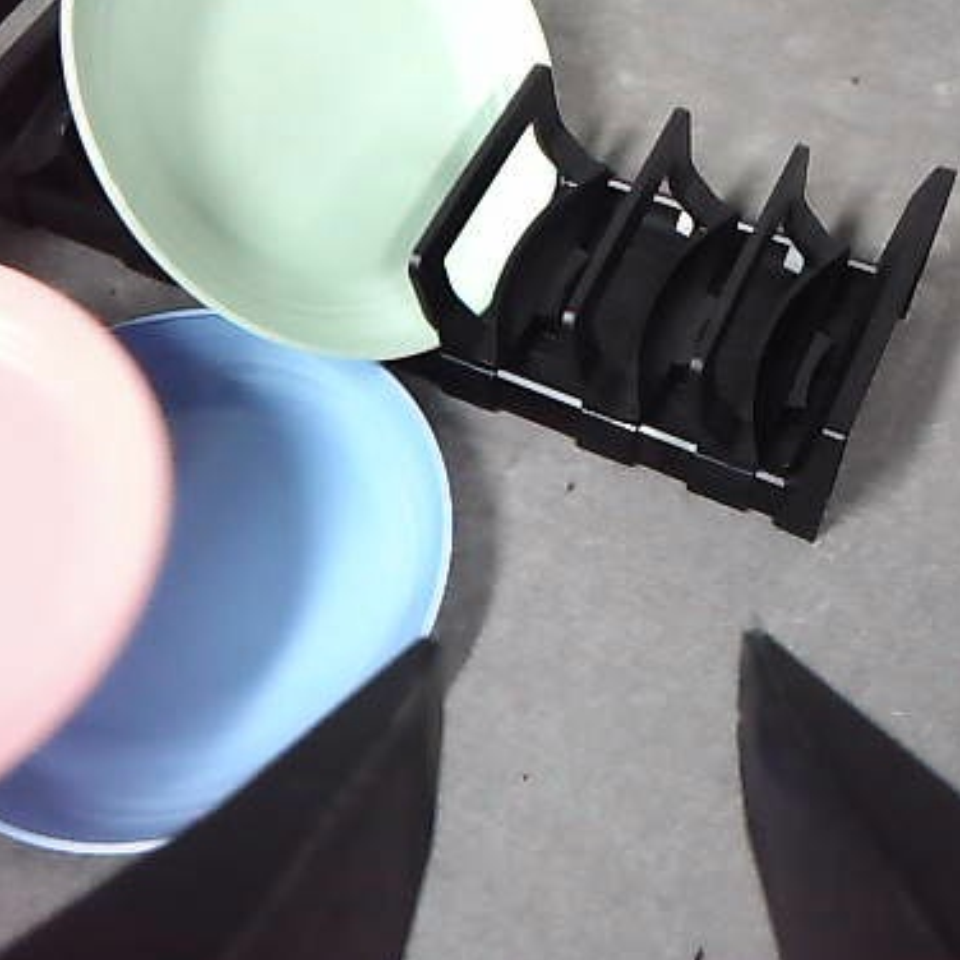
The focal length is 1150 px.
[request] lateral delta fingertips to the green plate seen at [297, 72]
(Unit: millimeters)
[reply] Left by 110 mm.
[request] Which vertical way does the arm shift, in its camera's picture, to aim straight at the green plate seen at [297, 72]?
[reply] Up.
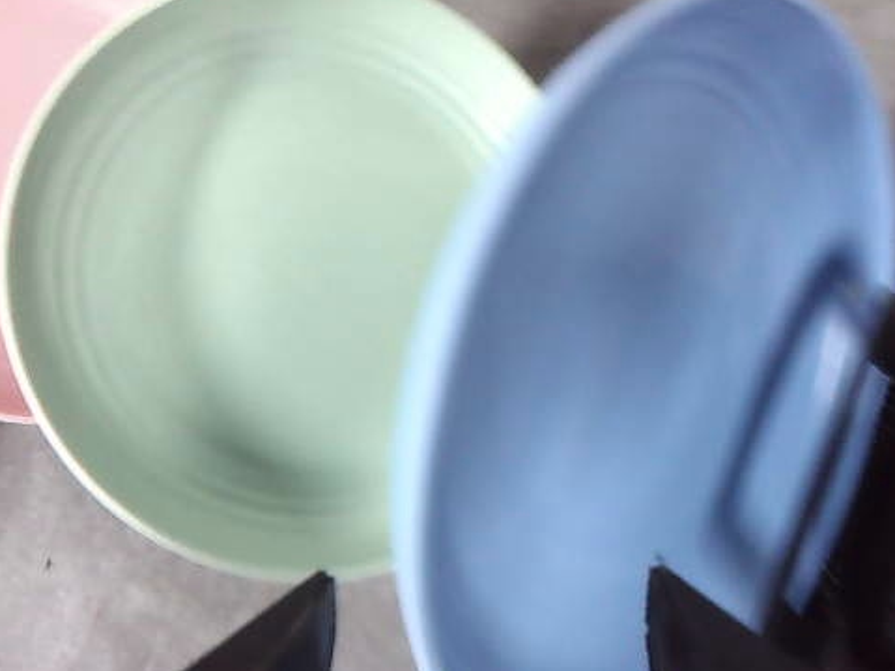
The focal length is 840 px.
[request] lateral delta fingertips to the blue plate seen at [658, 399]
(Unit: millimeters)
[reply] Right by 48 mm.
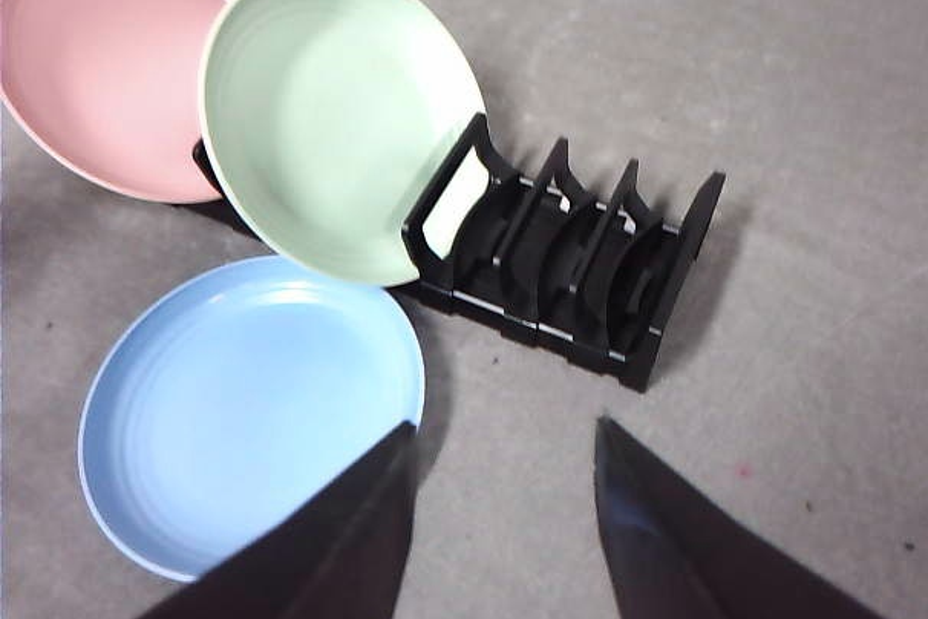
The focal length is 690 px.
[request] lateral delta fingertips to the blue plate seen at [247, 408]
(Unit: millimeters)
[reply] Left by 155 mm.
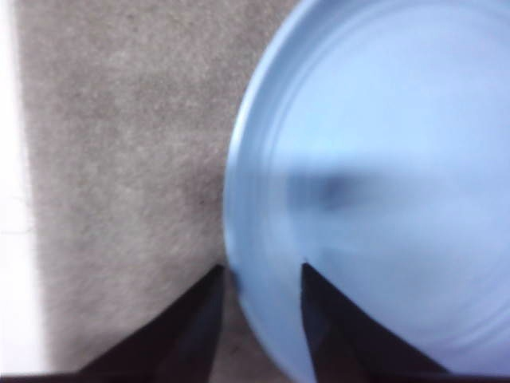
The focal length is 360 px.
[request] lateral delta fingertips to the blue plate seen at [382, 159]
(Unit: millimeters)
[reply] Right by 50 mm.
